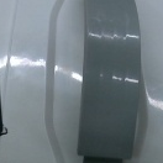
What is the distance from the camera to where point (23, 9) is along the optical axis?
18.7cm

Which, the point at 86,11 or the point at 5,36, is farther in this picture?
the point at 5,36

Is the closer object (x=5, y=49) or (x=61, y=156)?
(x=61, y=156)

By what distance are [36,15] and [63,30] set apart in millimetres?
24

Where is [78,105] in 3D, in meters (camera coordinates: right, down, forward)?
(-0.002, 0.014, 0.154)

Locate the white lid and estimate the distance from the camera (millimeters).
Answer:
(13, 45), 174 millimeters

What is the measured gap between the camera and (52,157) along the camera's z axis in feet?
0.467

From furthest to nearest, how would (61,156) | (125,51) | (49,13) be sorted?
(49,13)
(61,156)
(125,51)

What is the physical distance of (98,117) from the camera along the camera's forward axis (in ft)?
0.378

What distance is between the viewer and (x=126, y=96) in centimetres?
11.2

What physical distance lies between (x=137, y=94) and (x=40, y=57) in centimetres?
7.8

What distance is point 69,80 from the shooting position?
161 millimetres

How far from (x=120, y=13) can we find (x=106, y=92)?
0.036 metres

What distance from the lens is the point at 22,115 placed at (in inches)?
6.02

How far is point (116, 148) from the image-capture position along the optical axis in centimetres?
11.8

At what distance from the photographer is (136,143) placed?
144mm

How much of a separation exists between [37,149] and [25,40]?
0.072 meters

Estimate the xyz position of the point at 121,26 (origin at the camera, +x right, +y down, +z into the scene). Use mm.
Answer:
(17, -24, 116)
